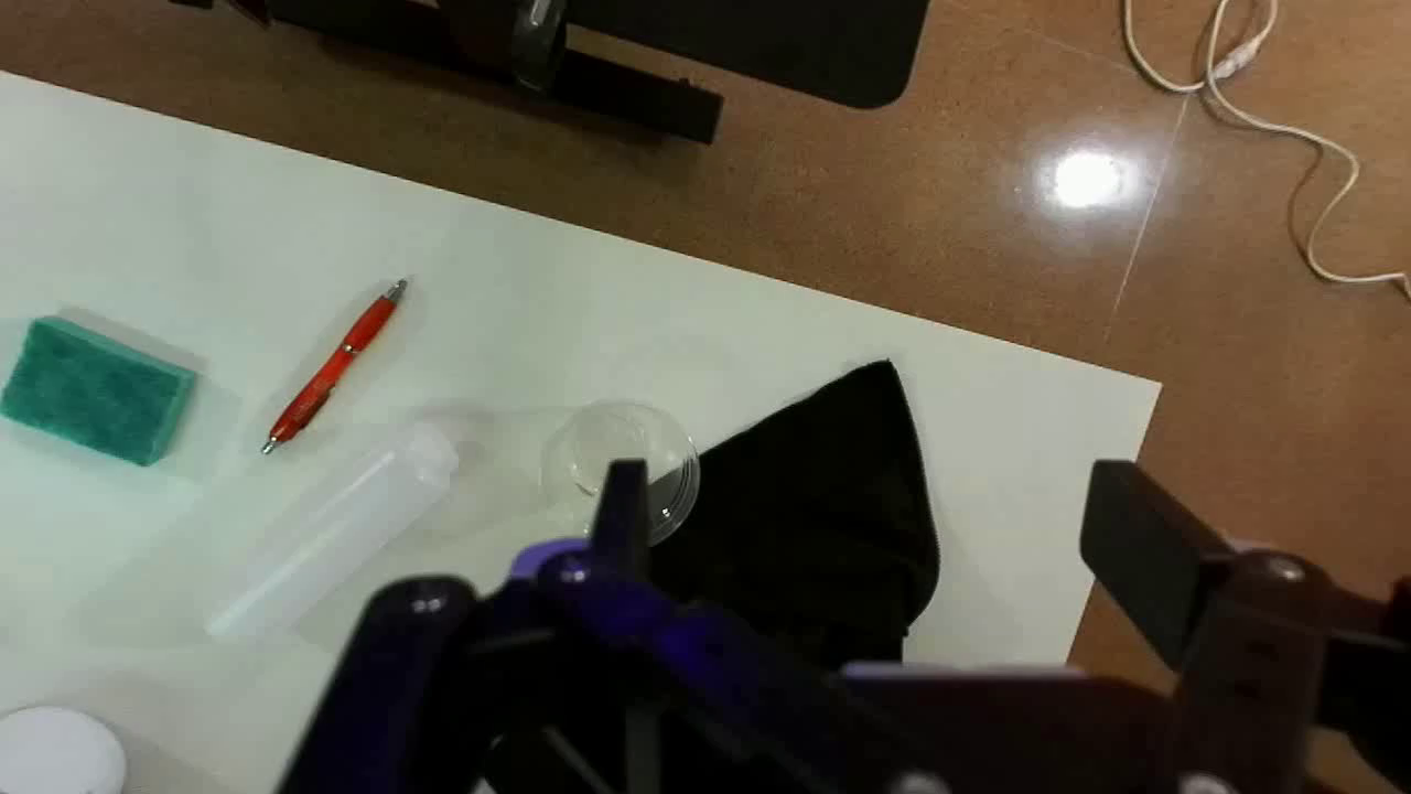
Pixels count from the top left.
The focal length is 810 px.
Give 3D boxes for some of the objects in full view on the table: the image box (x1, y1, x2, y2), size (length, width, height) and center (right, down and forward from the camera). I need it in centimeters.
- translucent plastic bottle: [206, 421, 460, 639], [17.9, 5.4, 3.1], [-23.6, 8.4, 51.5] cm

